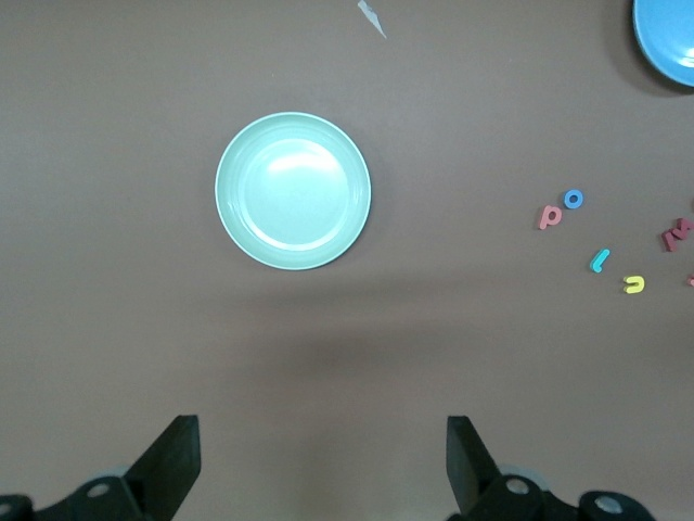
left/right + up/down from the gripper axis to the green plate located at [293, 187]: 2.6 inches left and 5.1 inches up
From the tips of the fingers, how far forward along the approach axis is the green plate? 15.7 inches
